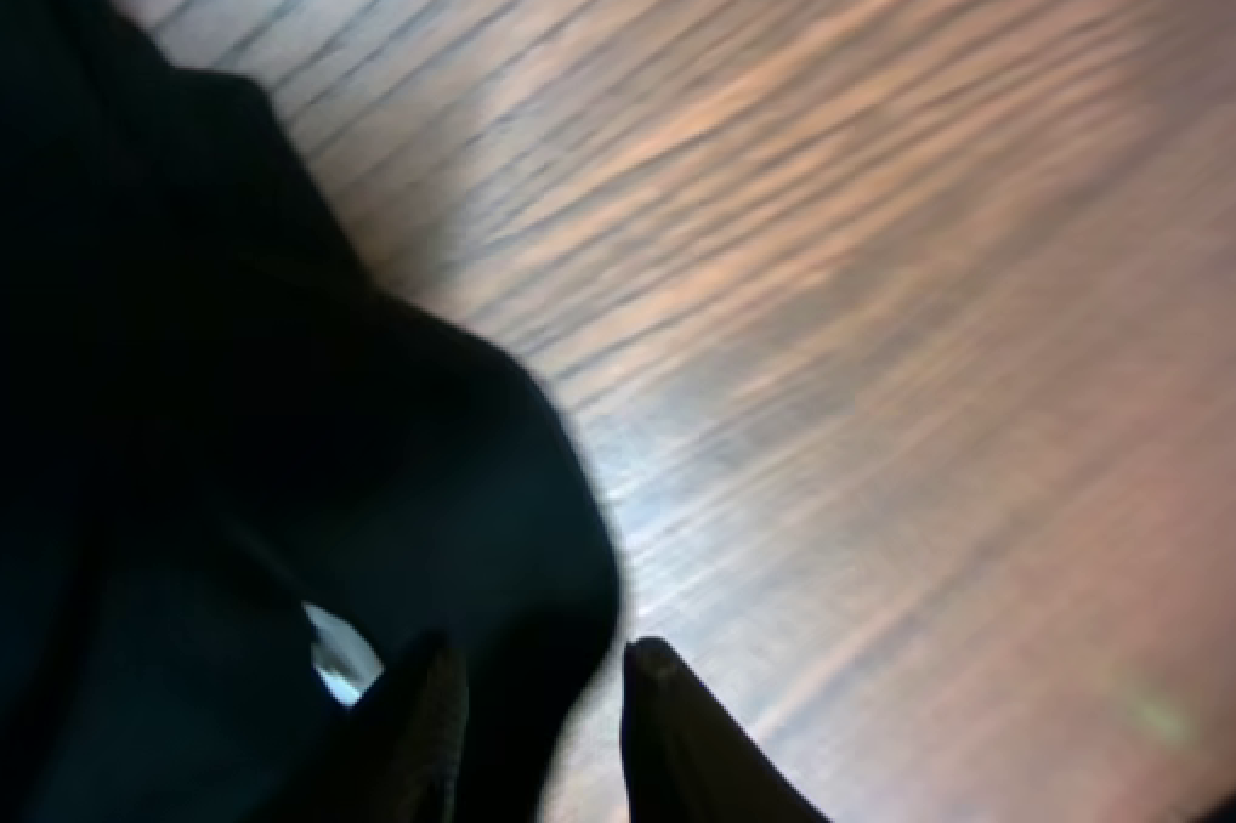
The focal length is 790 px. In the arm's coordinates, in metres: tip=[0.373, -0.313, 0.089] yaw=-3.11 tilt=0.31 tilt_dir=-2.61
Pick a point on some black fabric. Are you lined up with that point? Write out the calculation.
Black fabric: pixel (103, 372)
Going straight down, the gripper lands at: (433, 416)
Gap right in the image ≈ -0.067 m
Gap up in the image ≈ 0.015 m
Image right, in the arm's axes = (cos(yaw), sin(yaw)) = (cos(-3.11), sin(-3.11)) = (-1.000, -0.032)
Image up, in the arm's axes = (-sin(yaw), cos(yaw)) = (0.032, -1.000)
Move = gap right * image right + gap up * image up = -0.067 * (-1.000, -0.032) + 0.015 * (0.032, -1.000) = (0.067, -0.013) m
New position = tip + move = (0.373, -0.313) + (0.067, -0.013) = (0.440, -0.326) m
Distance to move = sqrt(0.067^2 + (-0.013)^2) = 0.068 m
Lined up (within 0.02 m)? 0.068 >= 0.02, so no
